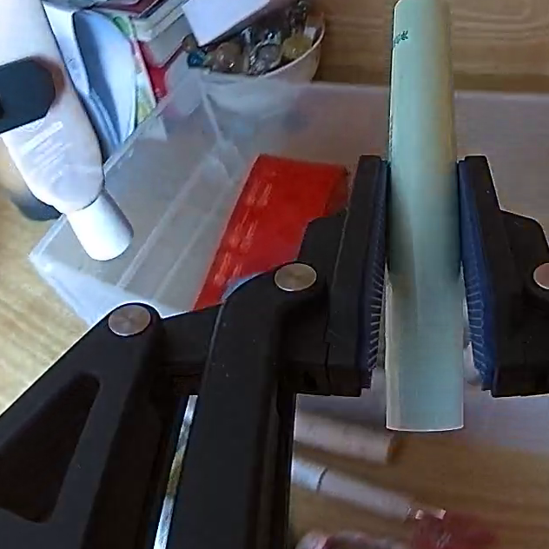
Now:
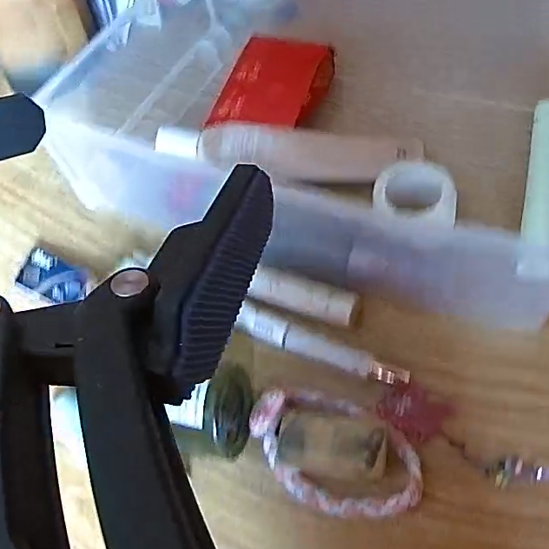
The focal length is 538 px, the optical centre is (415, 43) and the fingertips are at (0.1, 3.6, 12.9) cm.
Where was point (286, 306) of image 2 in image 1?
[322, 447]
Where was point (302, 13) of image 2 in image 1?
[311, 124]
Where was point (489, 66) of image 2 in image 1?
[514, 178]
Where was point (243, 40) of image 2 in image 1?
[251, 157]
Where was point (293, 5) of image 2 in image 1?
[301, 115]
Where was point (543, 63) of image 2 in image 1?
out of view
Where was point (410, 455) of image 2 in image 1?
out of view
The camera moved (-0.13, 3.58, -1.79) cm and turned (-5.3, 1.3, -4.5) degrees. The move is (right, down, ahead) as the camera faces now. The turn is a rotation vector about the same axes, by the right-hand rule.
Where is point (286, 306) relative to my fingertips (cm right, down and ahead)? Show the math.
In image 1: (322, 447)
Lens distortion: too large to triangulate
Estimated depth ≈ 21.0 cm
Right of the camera ≈ -5.7 cm
Down from the camera ≈ 11.5 cm
From the fingertips = (right, down, depth) − fingertips = (-5.7, 11.5, 21.0) − (0.1, 3.6, 12.9) = (-5.8, 7.9, 8.1) cm
Between the fingers? no
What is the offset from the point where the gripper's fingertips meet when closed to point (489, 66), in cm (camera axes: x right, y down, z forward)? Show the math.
In image 1: (514, 178)
Lens distortion: small
With the camera's turn undone = (514, 178) rotated by (5.3, -1.3, 4.5) degrees = (491, 132)
Shift in y = 132 − 66 = 66 px
Pixels from centre = 132 − 43 = 89 px
Depth = (focal length × move down − pixels from centre × move ahead) / shift = (538 × 3.58 − 89 × (-1.79)) / 66 = (1926.04 − (-159.31)) / 66 = 2085.35 / 66 = 31.6 cm
Right of the camera = (x − centre x) × depth / focal length = (489 − 415) × 31.6 / 538 = 4.3 cm
Down from the camera = (y − centre y) × depth / focal length = (66 − 43) × 31.6 / 538 = 1.4 cm
From the fingertips = (right, down, depth) − fingertips = (4.3, 1.4, 31.6) − (0.1, 3.6, 12.9) = (4.2, -2.2, 18.7) cm
Between the fingers? no
